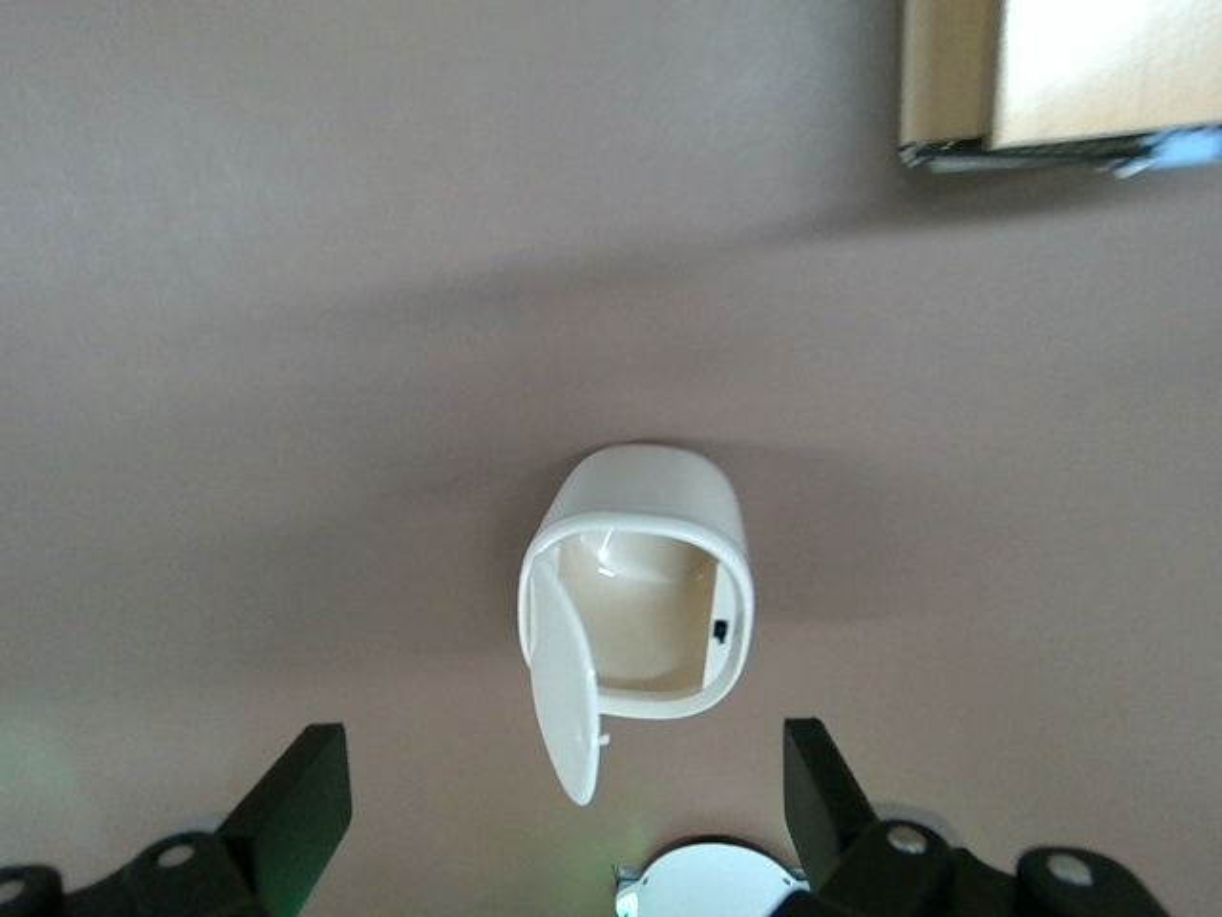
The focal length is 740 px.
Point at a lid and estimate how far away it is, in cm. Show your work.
Location: (562, 660)
Edge pixels: (547, 563), (581, 803)
Apparent span = sqrt((581 - 547)^2 + (803 - 563)^2) = 242 px
True span ≈ 12.8 cm
Distance = focal length * true span / apparent span = 740 * 12.8 / 242 = 39.1 cm
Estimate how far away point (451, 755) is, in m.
0.65
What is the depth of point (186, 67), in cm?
45.7
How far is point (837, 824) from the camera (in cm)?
10.4
